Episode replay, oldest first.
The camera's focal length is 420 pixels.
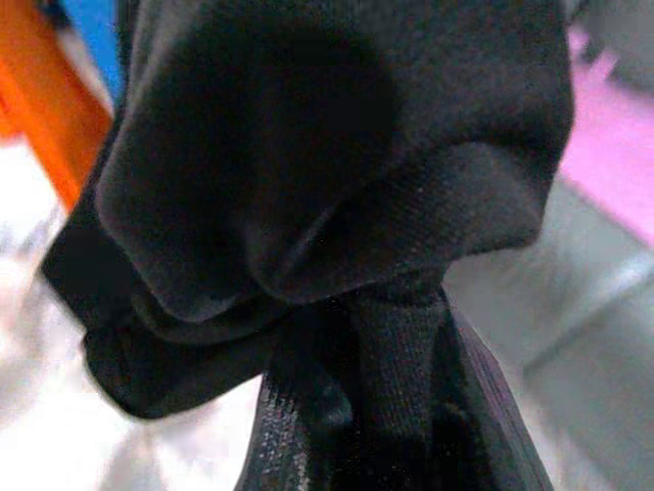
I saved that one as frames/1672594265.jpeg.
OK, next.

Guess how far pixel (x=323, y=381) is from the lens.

2.4 inches

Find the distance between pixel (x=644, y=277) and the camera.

19.9 inches

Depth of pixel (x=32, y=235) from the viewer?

38.3 inches

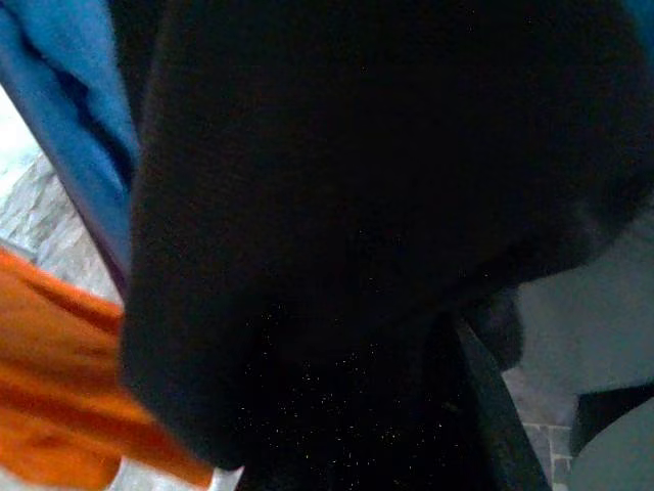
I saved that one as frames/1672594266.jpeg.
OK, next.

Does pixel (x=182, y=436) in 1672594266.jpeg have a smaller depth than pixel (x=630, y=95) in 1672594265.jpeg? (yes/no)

yes

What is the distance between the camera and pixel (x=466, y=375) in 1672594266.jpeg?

2.7 inches

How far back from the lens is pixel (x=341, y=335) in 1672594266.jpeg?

2.5 inches

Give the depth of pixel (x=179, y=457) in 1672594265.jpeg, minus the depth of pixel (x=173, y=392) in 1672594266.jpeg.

25.6 inches

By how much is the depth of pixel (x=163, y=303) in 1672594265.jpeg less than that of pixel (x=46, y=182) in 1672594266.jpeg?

34.3 inches

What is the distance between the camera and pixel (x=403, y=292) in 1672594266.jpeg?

2.4 inches

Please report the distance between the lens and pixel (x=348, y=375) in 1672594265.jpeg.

2.4 inches

